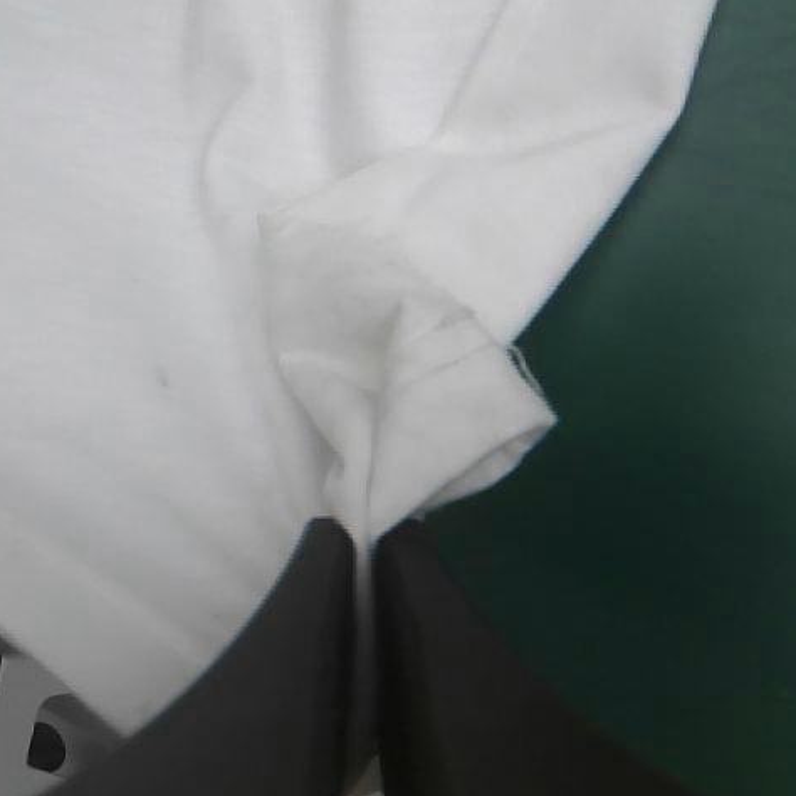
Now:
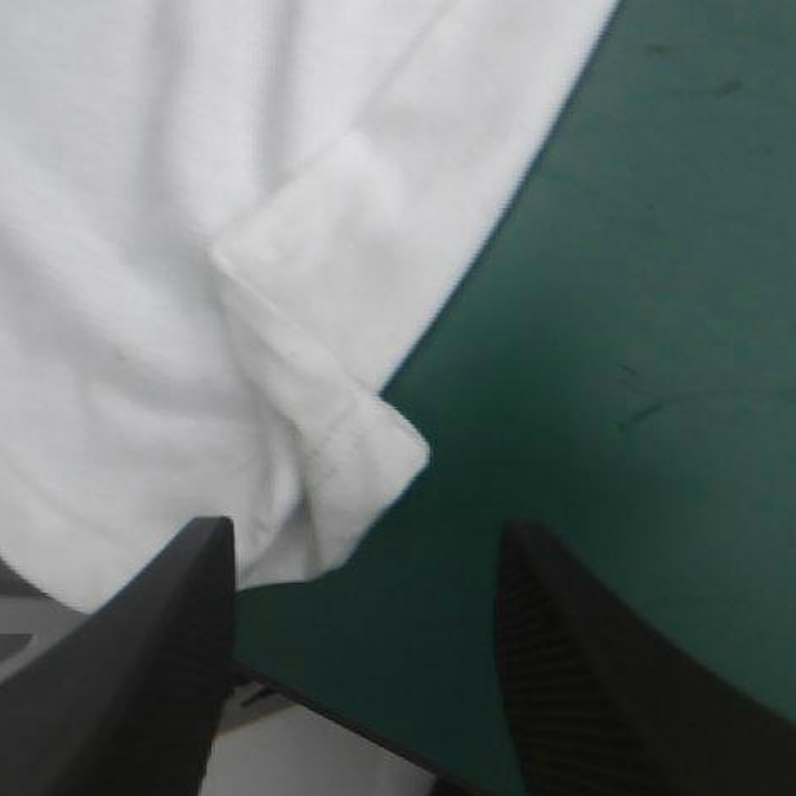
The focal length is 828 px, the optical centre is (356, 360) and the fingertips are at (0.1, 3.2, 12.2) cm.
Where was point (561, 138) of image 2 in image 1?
[697, 97]
